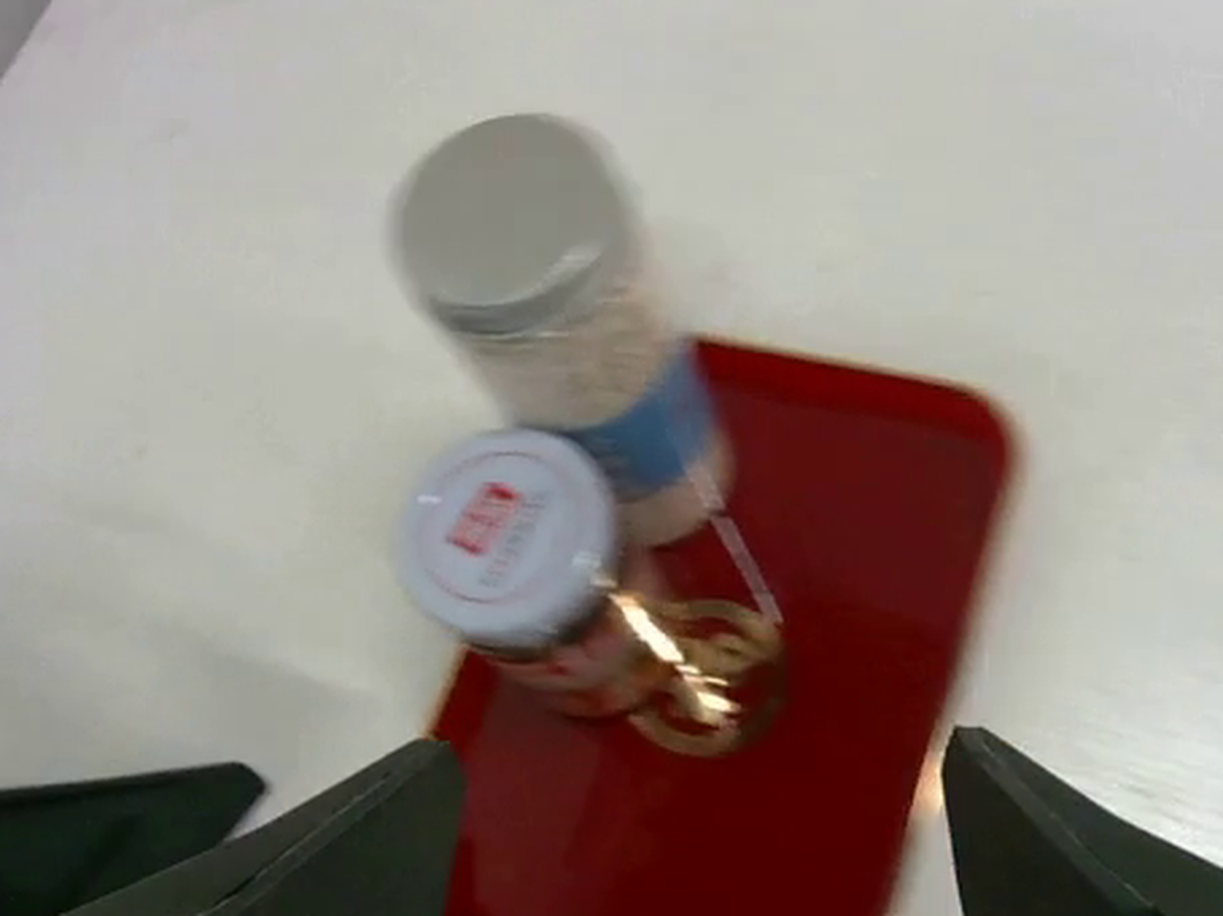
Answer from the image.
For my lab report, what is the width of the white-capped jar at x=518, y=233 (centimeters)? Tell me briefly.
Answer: To fit around the white-capped jar at x=518, y=233, the fingers should spread 4.9 cm.
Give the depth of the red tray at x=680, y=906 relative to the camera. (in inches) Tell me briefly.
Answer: From the lens, the red tray at x=680, y=906 is about 13.2 in away.
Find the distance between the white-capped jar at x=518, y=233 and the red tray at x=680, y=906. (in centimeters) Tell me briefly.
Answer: The white-capped jar at x=518, y=233 and the red tray at x=680, y=906 are 20.5 cm apart.
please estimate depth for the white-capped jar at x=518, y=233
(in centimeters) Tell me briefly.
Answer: In this image, the depth of the white-capped jar at x=518, y=233 is roughly 24.6 cm.
